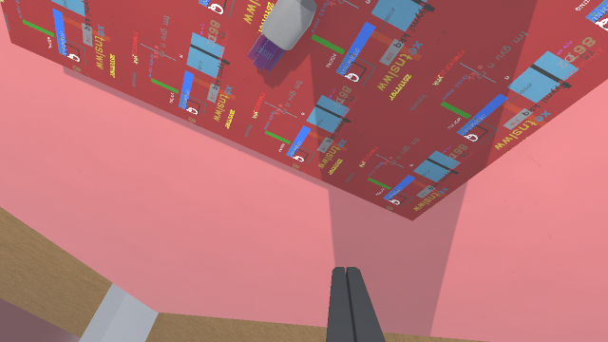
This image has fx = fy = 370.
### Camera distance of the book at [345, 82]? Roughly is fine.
Around 17cm

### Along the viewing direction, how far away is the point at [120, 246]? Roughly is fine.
Around 43cm

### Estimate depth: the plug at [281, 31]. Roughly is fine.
Around 14cm

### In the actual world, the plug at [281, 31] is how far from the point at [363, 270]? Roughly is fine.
Around 26cm

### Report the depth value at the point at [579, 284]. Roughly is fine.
Around 29cm

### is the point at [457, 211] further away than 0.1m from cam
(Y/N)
Y

